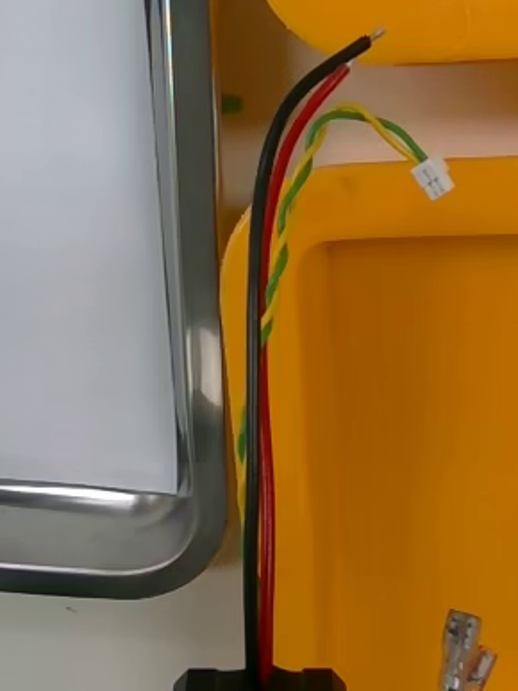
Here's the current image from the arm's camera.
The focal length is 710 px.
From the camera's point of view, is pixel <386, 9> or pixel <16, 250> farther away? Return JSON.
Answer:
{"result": "pixel <16, 250>"}
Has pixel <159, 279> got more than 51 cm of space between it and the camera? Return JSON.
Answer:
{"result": false}
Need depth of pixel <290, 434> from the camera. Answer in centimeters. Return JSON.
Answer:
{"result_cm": 15.9}
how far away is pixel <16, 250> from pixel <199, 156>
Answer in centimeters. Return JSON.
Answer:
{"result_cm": 7.6}
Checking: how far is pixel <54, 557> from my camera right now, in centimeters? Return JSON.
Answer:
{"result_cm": 22.9}
